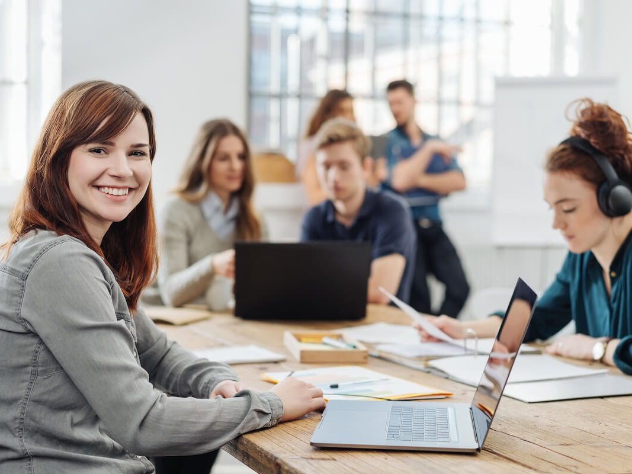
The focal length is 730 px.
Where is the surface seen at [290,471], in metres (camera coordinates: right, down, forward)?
(-0.04, 0.33, 1.03)

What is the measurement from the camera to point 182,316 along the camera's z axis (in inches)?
92.8

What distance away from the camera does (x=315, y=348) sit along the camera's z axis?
5.78ft

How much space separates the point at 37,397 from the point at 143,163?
45cm

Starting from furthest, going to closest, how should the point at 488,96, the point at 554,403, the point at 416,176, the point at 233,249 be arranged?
1. the point at 488,96
2. the point at 416,176
3. the point at 233,249
4. the point at 554,403

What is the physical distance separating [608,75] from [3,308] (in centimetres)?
404

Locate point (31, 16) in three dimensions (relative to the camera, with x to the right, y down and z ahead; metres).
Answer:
(-1.64, -1.27, 4.22)

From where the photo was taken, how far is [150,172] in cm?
136

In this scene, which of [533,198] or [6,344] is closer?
[6,344]

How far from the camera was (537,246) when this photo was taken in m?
4.52

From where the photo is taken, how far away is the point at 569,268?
209 cm

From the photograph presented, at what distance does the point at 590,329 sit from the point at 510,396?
72 cm

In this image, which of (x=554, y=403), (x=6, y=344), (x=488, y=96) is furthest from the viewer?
(x=488, y=96)

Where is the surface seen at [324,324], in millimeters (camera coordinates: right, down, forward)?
(28, 275, 2311)

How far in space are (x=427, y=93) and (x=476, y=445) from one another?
432cm

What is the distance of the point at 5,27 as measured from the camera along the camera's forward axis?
4.24 metres

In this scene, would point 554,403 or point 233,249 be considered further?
point 233,249

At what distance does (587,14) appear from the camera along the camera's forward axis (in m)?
5.44

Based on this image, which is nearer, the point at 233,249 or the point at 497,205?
the point at 233,249

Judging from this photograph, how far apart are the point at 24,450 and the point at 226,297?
57.6 inches

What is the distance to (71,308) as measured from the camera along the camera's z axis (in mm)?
1097

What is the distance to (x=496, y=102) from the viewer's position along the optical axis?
4.48 meters

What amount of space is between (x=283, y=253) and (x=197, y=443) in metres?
1.20
